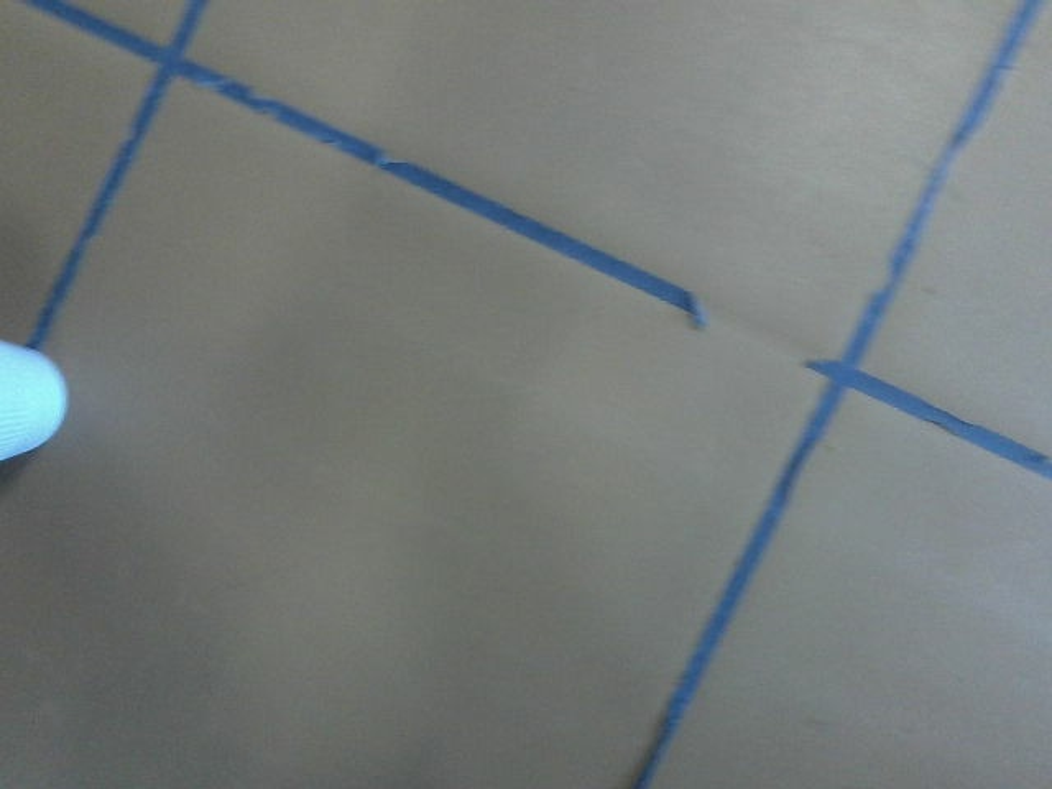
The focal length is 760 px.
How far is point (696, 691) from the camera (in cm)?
40.0
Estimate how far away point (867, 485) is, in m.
0.40
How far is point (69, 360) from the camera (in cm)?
40.8
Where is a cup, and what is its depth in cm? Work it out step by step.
Pixel: (22, 405)
Edges: (34, 352), (34, 449)
Size in the image = 449 - 352 = 97 px
Real size: about 5.1 cm
Depth = focal length * real size / size in the image = 760 * 5.1 / 97 = 40.0 cm
